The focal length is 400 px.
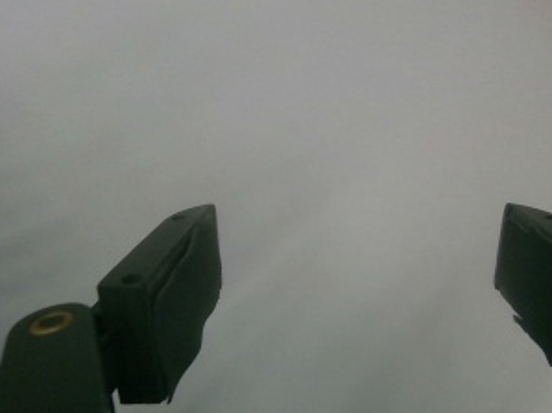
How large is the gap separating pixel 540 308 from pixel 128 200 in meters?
0.156

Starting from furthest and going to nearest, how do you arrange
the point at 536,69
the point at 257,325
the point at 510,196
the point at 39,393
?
the point at 536,69
the point at 510,196
the point at 257,325
the point at 39,393

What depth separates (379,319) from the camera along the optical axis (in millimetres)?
173

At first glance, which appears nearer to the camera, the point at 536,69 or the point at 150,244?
the point at 150,244

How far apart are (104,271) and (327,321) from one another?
0.093 meters

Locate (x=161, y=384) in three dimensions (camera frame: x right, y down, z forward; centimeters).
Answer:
(-1.9, 3.1, 7.1)

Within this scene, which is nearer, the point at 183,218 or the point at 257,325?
the point at 183,218

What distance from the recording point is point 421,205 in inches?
7.66

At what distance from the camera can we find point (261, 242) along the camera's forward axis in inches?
7.04

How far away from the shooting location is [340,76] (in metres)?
0.215

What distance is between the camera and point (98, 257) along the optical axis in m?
0.169

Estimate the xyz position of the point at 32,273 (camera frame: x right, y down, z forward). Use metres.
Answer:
(-0.093, 0.026, 0.164)

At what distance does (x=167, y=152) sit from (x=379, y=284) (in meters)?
0.114

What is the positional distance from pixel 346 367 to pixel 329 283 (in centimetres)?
3.6

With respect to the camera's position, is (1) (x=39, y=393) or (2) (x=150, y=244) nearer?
(1) (x=39, y=393)

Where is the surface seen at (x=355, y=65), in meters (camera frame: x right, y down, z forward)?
(0.044, -0.079, 0.219)

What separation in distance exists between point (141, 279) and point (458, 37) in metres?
0.245

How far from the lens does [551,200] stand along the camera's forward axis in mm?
205

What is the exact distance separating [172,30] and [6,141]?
9.2 cm

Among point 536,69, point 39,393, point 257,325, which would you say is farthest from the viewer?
point 536,69

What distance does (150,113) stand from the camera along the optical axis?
0.193 metres

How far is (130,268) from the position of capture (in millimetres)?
73

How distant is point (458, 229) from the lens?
0.193 m
